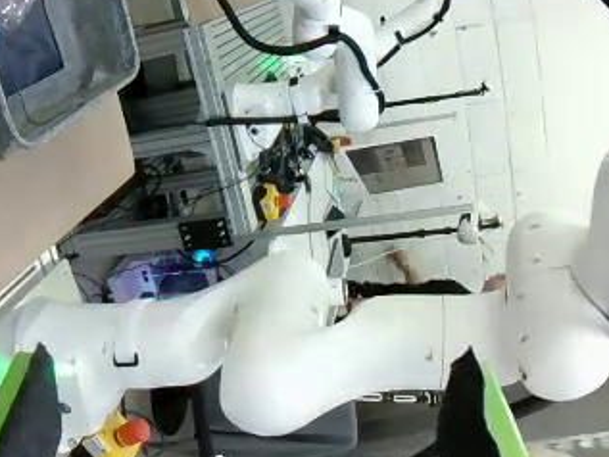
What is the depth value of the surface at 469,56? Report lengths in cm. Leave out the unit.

343

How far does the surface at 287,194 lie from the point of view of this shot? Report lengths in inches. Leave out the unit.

86

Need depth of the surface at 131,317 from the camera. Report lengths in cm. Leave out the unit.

84

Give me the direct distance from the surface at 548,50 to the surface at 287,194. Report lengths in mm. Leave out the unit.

1998

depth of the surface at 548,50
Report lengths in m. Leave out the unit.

3.43

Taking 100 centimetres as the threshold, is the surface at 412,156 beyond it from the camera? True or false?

true

